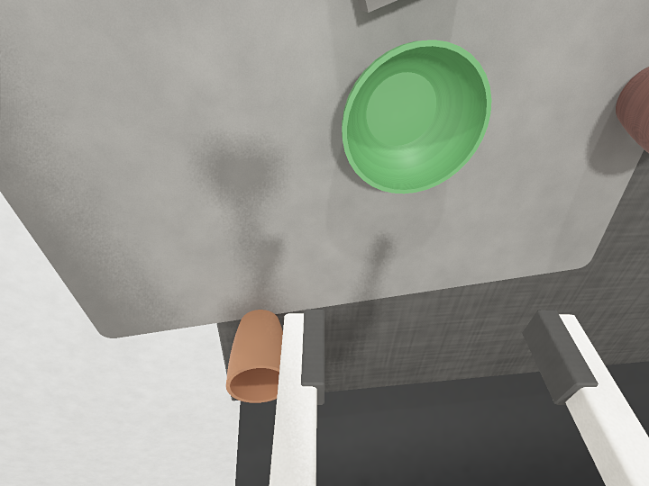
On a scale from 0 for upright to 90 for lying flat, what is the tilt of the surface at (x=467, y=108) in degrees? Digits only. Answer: 28
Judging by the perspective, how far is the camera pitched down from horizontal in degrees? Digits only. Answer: 53
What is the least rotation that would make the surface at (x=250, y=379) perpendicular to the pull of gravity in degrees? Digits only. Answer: 87
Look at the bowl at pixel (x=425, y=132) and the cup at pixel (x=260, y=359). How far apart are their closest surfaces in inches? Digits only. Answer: 6
